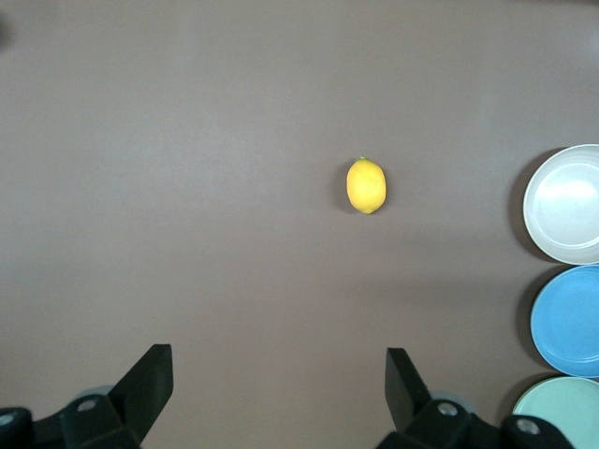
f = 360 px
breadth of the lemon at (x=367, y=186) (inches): 2
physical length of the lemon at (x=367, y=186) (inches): 4
